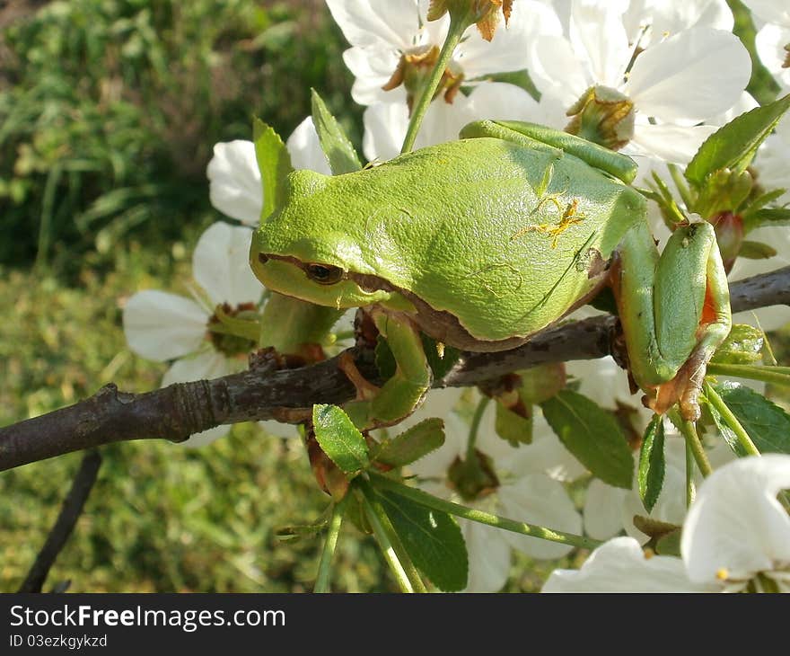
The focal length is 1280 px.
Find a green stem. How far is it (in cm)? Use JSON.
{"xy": [482, 515], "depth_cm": 14.1}
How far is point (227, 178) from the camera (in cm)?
18.9
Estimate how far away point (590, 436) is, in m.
0.169
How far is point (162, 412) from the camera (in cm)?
14.7
